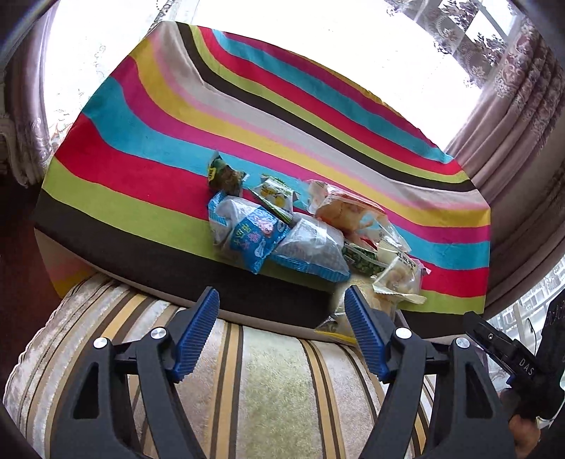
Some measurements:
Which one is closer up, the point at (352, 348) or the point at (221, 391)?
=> the point at (221, 391)
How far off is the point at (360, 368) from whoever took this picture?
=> around 6.2in
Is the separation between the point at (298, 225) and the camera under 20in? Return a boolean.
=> true
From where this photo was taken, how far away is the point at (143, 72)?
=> around 8.4in
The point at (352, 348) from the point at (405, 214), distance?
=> around 13.9in
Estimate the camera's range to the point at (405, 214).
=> around 17.0in
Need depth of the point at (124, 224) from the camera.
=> around 6.9in
